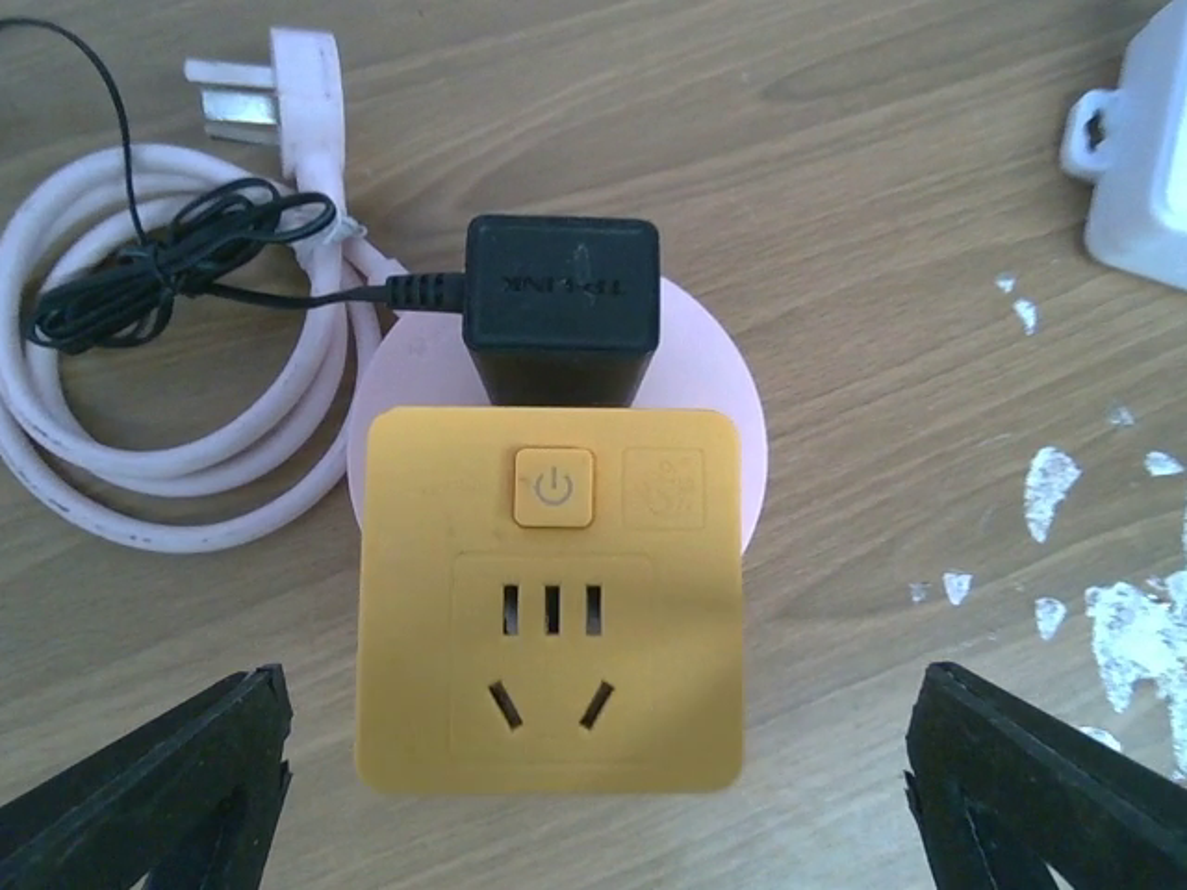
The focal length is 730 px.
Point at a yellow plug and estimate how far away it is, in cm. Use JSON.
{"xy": [549, 610], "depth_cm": 11.2}
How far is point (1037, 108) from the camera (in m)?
0.223
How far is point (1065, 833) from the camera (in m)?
0.064
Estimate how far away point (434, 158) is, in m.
0.213
